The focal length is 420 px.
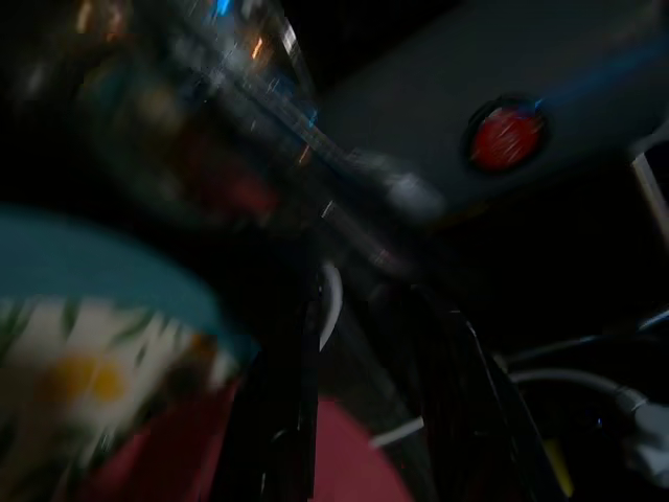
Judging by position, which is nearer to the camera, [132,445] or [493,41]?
[132,445]

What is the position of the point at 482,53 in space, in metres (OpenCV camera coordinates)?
(0.080, -0.108, 0.224)

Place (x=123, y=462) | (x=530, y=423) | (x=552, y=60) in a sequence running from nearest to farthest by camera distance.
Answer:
(x=530, y=423), (x=123, y=462), (x=552, y=60)

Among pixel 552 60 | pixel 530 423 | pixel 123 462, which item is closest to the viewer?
pixel 530 423

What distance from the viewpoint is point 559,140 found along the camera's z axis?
0.798 feet

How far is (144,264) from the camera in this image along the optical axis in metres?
0.15

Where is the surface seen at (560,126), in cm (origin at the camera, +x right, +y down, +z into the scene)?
(13.1, -7.3, 23.8)

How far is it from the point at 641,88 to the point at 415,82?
12.3cm

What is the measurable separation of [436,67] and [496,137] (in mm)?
53

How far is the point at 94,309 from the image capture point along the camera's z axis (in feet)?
0.43

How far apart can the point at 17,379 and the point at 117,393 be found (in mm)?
27

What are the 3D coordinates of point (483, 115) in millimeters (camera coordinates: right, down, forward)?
(84, -77, 234)

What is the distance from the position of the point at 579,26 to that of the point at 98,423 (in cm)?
27.1

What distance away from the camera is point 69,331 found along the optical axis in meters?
0.12

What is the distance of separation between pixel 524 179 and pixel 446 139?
0.06 m

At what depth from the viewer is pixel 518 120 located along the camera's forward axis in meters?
0.23

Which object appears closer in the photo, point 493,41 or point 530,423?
point 530,423

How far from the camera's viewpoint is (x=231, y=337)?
0.575 ft

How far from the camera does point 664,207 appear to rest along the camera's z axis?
26.9cm

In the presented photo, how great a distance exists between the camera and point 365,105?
0.25m

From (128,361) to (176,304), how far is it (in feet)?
0.10

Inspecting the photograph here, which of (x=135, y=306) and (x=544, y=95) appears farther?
(x=544, y=95)

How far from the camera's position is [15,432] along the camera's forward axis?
0.10m
